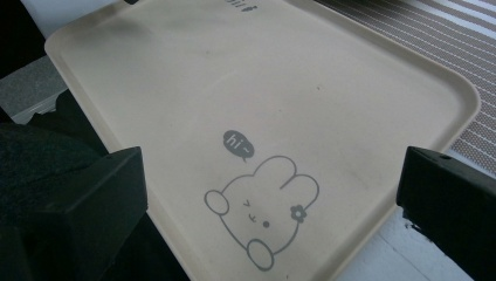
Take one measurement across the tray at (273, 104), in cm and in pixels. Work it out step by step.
True size ≈ 27.7 cm
Edge pixels: (103, 140), (452, 140)
Size in the image = 452 − 103 = 349 px
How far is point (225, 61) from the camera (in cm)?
26.4
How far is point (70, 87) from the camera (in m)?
0.242
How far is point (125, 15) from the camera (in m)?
0.321
